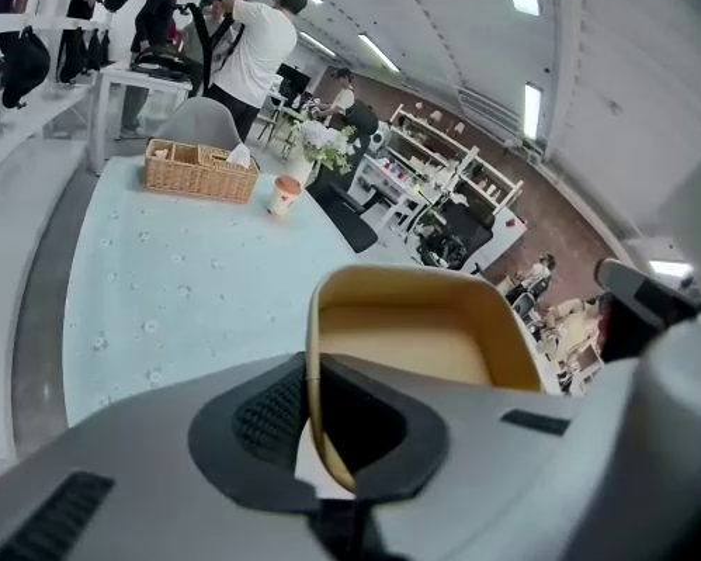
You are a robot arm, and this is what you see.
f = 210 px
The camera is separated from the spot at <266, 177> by 72.9 cm.
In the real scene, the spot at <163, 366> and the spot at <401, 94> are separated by 609.2 cm, point to point.
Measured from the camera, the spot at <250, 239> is 48.5 cm away.
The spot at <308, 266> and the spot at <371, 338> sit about 42.3 cm from each other.
